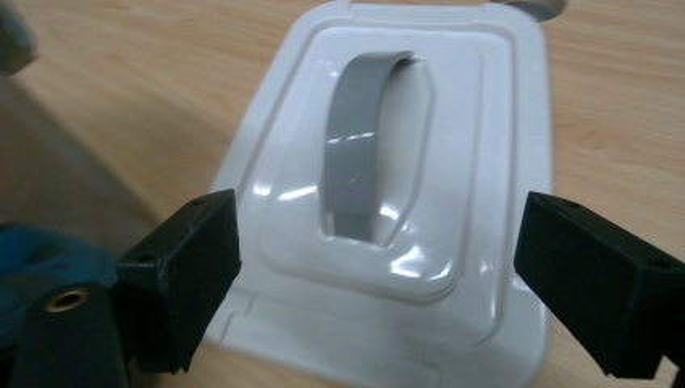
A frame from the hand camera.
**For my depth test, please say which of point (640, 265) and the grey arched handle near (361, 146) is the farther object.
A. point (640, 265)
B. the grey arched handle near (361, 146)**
B

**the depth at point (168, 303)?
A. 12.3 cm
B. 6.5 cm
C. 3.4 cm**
B

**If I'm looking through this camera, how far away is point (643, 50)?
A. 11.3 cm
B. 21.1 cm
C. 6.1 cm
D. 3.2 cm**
B

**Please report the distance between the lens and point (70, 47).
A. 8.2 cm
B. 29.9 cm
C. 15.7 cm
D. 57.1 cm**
B

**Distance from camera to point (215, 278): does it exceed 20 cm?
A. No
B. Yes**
A

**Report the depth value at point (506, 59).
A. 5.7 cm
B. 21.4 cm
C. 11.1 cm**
B

